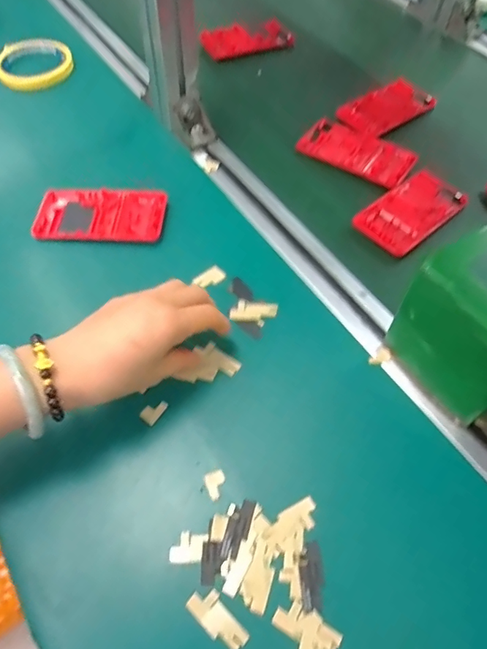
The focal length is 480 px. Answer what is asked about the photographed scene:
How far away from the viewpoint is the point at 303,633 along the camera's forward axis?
0.29 meters

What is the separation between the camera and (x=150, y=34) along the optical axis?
0.46m

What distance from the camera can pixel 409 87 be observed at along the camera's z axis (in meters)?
0.59

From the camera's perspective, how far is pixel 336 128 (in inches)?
21.47

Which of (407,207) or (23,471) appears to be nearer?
(23,471)

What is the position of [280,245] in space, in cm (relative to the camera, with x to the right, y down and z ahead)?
(3.6, -7.7, 46.4)

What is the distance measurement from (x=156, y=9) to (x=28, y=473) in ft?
1.36

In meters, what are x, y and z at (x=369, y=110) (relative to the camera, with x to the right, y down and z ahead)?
(0.147, -0.249, 0.559)

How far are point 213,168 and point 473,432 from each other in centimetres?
35.2

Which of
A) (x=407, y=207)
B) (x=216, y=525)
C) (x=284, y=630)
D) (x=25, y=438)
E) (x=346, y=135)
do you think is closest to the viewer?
(x=284, y=630)

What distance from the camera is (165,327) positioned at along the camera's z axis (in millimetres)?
317

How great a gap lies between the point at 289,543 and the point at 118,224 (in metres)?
0.31

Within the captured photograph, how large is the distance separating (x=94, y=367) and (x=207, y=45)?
0.50m

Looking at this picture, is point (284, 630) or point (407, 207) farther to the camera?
point (407, 207)

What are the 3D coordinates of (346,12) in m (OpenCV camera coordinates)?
(0.165, -0.498, 0.765)

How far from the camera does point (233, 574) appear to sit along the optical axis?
1.013 feet

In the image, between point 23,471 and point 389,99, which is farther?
point 389,99

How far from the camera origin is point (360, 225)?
1.543 ft

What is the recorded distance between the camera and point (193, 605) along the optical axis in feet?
0.98

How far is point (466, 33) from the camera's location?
2.204 feet

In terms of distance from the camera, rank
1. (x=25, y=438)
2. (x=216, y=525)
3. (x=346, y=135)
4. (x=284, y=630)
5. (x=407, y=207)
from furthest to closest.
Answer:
(x=346, y=135) → (x=407, y=207) → (x=25, y=438) → (x=216, y=525) → (x=284, y=630)

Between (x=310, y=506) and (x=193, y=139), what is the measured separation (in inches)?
15.67

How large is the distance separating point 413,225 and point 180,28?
296mm
